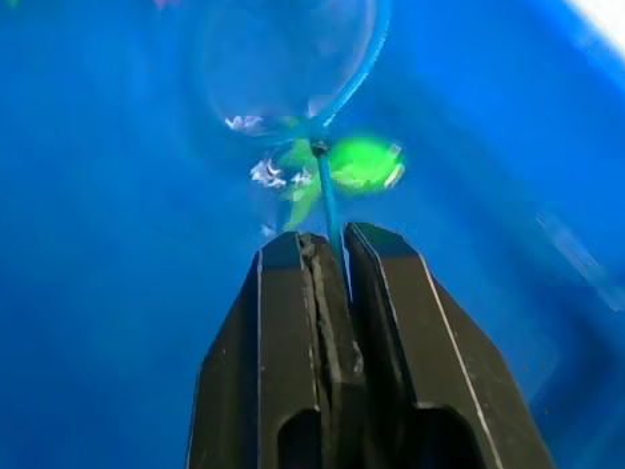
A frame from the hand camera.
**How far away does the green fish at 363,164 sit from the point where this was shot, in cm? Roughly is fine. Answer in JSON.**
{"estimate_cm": 16}

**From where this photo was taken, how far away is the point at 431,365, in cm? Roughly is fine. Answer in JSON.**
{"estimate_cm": 6}

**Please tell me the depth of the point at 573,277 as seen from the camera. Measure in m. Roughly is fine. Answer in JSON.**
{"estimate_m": 0.17}

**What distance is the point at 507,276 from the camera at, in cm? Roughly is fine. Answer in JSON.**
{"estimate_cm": 17}

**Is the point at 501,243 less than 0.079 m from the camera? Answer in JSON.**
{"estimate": false}

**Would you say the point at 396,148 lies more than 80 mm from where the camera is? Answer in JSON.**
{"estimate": true}

